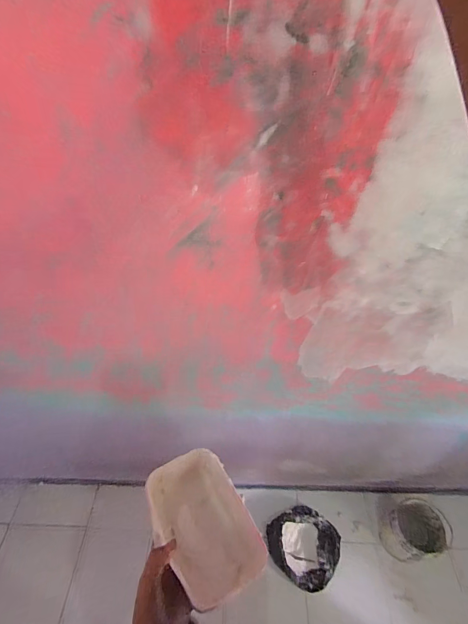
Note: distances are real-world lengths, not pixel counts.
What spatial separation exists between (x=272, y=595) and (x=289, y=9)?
1.643 metres

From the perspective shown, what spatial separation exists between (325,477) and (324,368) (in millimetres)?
751

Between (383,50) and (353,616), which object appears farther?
(353,616)

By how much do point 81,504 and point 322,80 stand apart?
1711 mm

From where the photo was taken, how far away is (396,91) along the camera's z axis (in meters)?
0.383

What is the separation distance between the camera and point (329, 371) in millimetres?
817

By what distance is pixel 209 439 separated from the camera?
3.532 feet

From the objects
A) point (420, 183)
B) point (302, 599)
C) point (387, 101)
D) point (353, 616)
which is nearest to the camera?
point (387, 101)

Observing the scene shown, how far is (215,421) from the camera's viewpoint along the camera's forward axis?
104.3 centimetres

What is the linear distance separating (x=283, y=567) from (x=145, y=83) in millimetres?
1588

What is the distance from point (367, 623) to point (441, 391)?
1166mm

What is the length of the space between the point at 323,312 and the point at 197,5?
504 mm

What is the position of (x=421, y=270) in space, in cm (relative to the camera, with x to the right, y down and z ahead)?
(33.4, -7.4, 58.5)

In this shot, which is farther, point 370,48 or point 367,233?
point 367,233

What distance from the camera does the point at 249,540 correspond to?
0.486m

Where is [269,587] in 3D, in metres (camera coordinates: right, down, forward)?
(0.136, 1.044, 1.246)

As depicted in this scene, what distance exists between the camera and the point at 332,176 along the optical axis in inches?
17.97

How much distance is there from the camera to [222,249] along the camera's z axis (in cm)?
55.0

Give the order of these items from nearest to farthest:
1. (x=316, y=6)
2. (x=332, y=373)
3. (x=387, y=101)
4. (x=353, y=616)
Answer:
1. (x=316, y=6)
2. (x=387, y=101)
3. (x=332, y=373)
4. (x=353, y=616)

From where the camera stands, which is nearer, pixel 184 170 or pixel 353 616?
pixel 184 170

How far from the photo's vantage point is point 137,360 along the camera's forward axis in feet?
2.737

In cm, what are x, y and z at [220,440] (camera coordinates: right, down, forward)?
(-4.6, 42.5, 109.2)

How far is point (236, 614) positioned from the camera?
98.2 centimetres
